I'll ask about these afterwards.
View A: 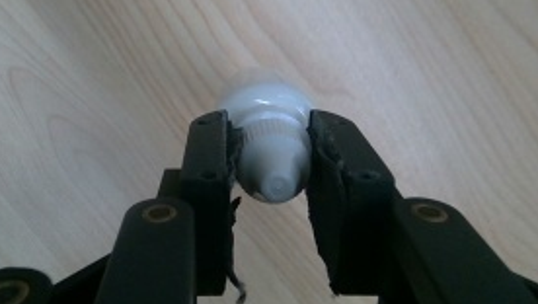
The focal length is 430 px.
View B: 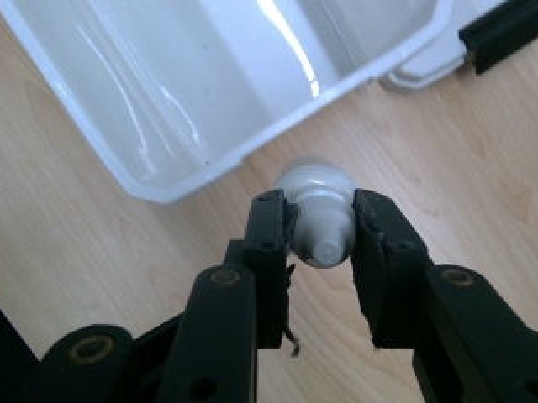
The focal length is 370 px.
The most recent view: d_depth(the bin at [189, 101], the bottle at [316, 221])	19.4 cm
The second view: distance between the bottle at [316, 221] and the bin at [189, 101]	22.4 cm
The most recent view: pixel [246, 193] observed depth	29.6 cm
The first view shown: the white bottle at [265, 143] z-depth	9.8 cm
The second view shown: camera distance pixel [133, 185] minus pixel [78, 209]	-13.1 cm
